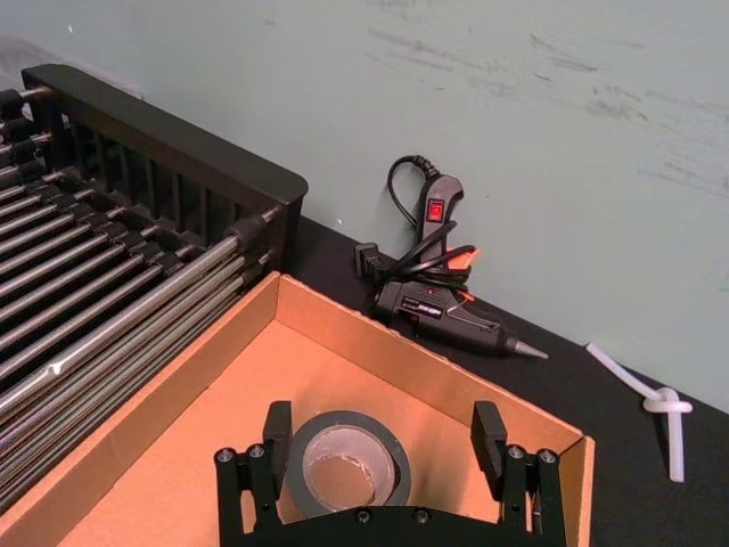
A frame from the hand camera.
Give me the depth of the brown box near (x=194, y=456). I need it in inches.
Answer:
Around 8.7 inches
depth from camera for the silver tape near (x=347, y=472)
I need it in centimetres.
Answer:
Around 23.2 centimetres
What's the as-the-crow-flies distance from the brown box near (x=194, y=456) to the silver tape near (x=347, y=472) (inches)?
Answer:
Around 3.0 inches
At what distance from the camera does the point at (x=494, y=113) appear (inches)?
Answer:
Around 10.9 inches
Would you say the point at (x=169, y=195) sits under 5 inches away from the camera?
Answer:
No
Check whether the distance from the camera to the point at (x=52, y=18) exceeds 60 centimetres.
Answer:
No
